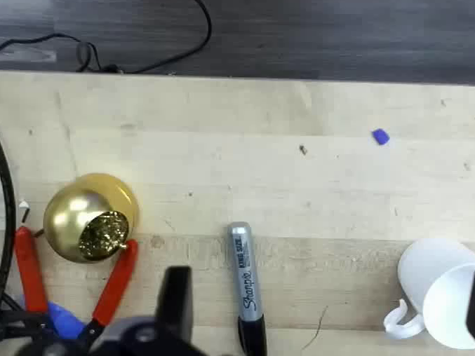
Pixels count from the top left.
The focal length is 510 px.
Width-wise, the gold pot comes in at 8.0cm.
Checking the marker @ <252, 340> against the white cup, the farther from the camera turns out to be the marker.
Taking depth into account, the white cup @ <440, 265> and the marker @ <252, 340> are 17.8cm apart.
